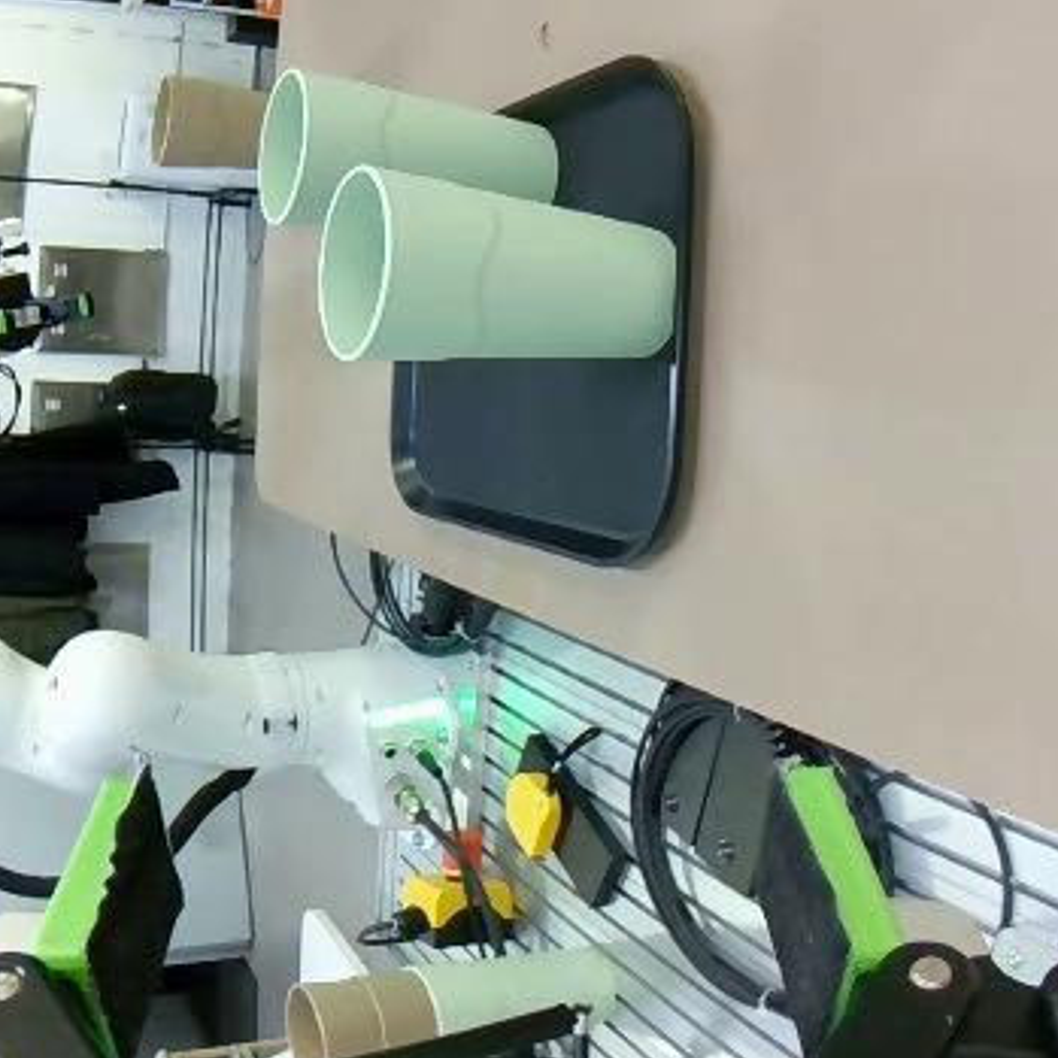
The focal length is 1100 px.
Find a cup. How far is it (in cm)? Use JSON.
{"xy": [328, 125], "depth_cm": 54.4}
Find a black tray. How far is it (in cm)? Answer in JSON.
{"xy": [550, 456], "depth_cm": 63.1}
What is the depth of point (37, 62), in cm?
390.5
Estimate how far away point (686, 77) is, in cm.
51.2
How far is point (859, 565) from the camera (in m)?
0.414
